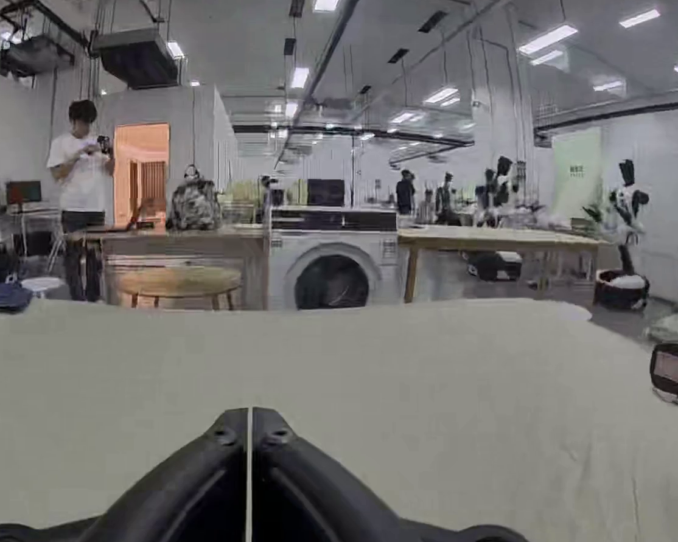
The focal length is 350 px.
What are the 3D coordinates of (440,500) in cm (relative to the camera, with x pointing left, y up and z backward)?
(-13.6, -26.5, -34.8)

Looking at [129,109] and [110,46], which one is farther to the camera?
[129,109]

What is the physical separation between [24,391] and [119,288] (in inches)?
51.87

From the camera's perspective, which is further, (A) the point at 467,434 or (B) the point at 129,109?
(B) the point at 129,109

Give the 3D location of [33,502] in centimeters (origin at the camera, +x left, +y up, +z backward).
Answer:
(29.8, -26.0, -21.0)

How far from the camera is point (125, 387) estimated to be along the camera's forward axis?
48.2cm

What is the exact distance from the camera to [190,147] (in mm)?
5661

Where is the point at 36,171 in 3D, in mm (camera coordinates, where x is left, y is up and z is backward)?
(4990, 1714, -4104)

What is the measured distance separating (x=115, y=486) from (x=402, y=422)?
15.99 inches

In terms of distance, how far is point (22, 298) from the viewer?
27.82 inches

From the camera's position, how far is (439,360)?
725mm

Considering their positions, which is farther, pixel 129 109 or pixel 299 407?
pixel 129 109

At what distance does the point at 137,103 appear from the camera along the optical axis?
5.20m

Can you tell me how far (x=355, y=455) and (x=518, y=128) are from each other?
742.1 centimetres

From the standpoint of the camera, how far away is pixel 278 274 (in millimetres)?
1506

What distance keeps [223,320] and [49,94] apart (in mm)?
6498

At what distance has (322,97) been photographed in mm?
8110

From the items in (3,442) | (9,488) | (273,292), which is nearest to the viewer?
(9,488)

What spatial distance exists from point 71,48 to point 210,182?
5.45 m

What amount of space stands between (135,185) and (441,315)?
6.53 meters

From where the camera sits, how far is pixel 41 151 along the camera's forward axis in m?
4.19

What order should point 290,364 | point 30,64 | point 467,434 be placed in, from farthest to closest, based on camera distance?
point 30,64
point 290,364
point 467,434

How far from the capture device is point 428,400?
570mm
